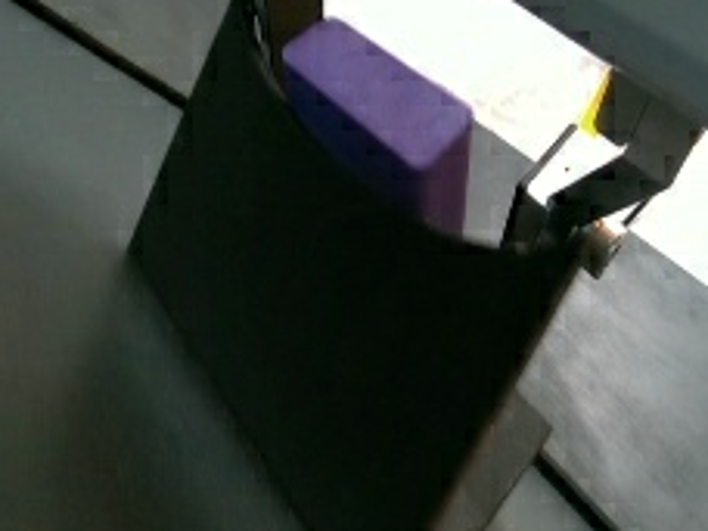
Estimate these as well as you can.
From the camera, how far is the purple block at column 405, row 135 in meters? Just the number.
0.115

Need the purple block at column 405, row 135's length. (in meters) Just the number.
0.055

